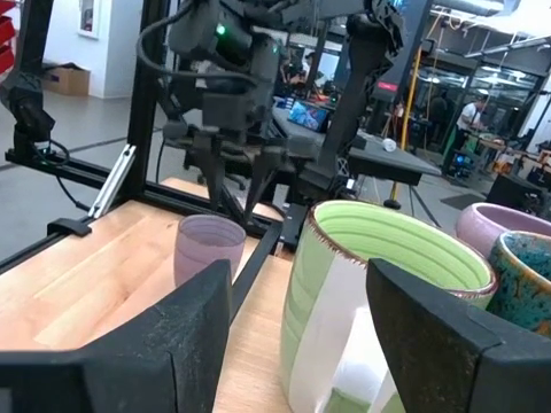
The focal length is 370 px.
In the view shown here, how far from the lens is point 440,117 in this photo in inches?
197.65

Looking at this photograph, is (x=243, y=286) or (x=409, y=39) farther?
(x=409, y=39)

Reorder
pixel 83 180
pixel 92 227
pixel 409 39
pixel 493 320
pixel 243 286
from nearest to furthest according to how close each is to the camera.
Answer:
1. pixel 493 320
2. pixel 243 286
3. pixel 92 227
4. pixel 83 180
5. pixel 409 39

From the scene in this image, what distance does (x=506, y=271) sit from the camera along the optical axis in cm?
15.8

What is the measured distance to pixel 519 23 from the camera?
4339 mm

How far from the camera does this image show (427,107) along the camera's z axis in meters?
5.00

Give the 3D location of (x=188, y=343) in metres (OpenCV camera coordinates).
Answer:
(-0.015, 0.024, 0.064)

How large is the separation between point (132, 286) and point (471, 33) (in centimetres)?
547.5

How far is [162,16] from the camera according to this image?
0.60 m

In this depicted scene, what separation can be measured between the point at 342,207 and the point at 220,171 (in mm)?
270

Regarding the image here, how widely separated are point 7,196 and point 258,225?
2121 millimetres

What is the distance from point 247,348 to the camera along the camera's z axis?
0.771 ft

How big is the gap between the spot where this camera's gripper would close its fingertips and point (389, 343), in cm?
3.1

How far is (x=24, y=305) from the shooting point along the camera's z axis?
40.7 centimetres

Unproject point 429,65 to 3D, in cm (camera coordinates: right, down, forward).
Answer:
(200.1, -182.5, 484.0)

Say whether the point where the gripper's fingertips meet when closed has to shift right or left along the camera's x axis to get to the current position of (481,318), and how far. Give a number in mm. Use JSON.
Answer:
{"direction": "right", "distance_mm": 30}

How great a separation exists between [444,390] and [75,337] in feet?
1.35

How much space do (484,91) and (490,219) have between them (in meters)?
5.41

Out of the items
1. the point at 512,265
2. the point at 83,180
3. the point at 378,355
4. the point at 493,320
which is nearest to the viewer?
the point at 493,320

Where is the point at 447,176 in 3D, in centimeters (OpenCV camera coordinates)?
(240.1, -42.6, 523.3)

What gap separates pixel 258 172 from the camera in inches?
16.81

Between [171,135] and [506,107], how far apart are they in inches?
216.61

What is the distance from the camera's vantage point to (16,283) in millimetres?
435

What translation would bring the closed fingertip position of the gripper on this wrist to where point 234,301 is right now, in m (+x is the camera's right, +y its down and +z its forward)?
(-0.032, 0.036, 0.108)

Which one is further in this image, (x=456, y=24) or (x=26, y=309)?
(x=456, y=24)

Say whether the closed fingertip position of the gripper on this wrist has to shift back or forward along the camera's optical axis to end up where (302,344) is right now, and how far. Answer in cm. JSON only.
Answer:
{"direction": "forward", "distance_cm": 5.7}
